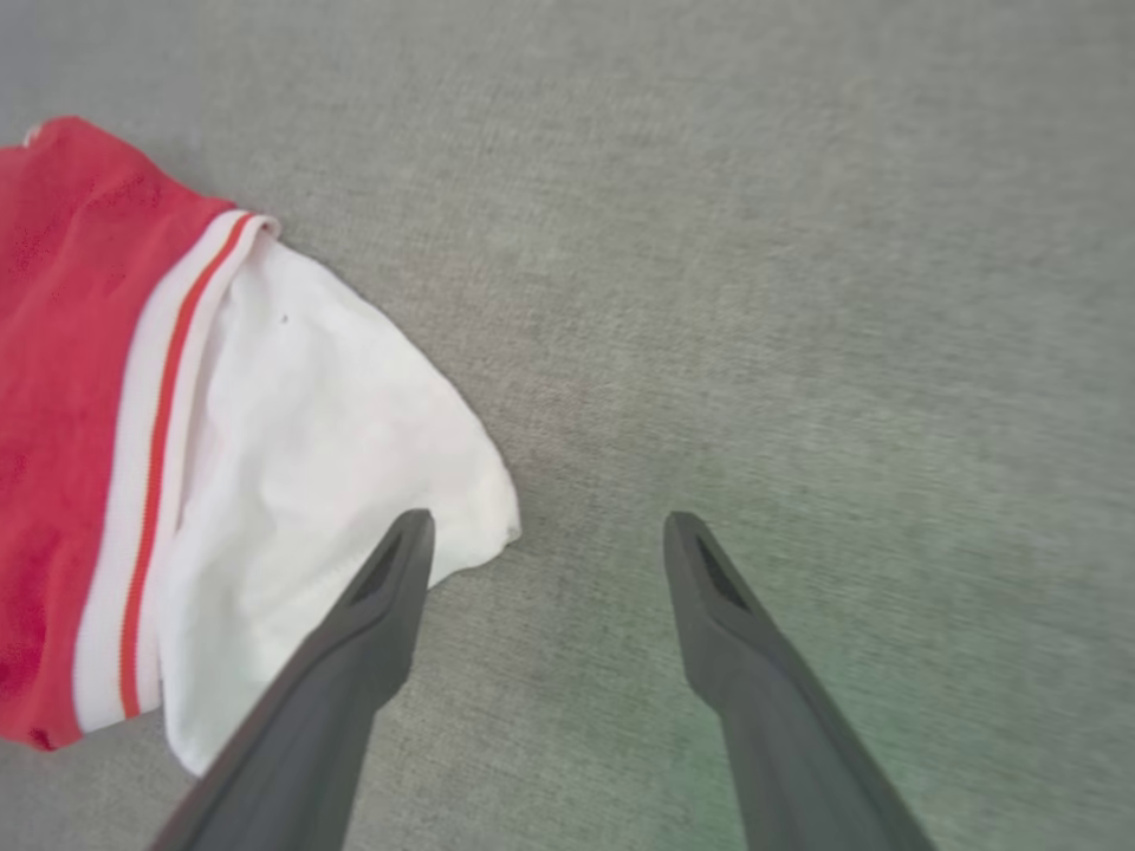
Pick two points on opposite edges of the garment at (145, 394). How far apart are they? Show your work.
Actual size ≈ 15.2 cm
Opposite edges: (139, 153), (153, 707)
Size in pixels = √((153 − 139)² + (707 − 153)²) = 554 px
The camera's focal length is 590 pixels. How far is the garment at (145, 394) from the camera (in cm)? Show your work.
Depth = focal length × actual size ÷ size in pixels = 590 × 15.2 ÷ 554 = 16.2 cm
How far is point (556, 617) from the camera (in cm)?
13.7
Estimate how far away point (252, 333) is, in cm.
15.0
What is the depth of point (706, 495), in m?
0.135
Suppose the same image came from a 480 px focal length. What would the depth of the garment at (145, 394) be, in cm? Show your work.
Depth = focal length × actual size ÷ size in pixels = 480 × 15.2 ÷ 554 = 13.2 cm
